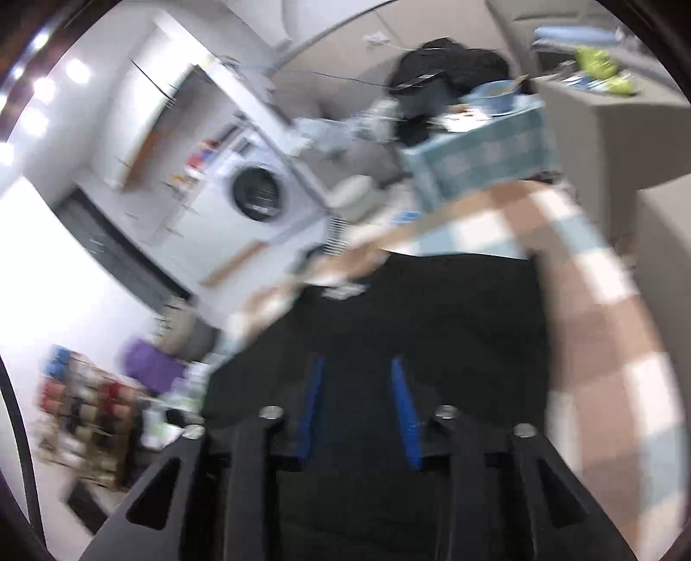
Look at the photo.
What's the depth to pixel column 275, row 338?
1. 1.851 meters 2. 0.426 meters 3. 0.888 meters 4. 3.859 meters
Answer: 2
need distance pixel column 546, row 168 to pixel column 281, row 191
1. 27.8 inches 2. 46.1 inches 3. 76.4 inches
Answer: 3
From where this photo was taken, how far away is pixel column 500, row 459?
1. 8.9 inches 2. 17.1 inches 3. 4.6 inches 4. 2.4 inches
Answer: 4
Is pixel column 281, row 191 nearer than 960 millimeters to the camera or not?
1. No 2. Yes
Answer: 1
